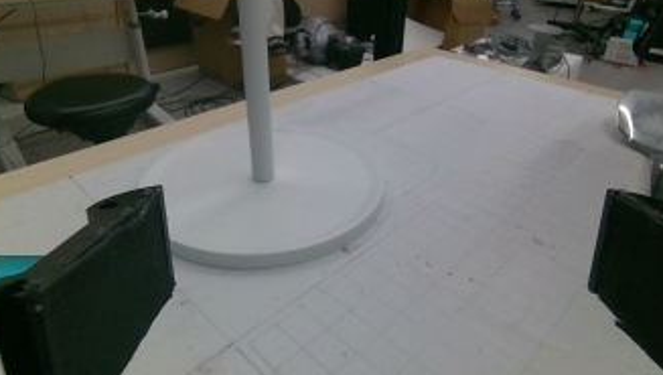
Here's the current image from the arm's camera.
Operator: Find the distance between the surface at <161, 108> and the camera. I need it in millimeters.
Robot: Roughly 1968 millimeters.
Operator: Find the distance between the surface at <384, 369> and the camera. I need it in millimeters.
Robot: Roughly 235 millimeters.
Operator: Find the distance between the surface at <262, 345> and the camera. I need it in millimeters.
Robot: Roughly 247 millimeters.
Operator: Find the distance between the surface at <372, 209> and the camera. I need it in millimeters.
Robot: Roughly 344 millimeters.
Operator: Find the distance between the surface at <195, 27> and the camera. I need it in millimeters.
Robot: Roughly 2455 millimeters.
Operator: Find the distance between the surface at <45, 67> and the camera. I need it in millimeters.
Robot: Roughly 1729 millimeters.
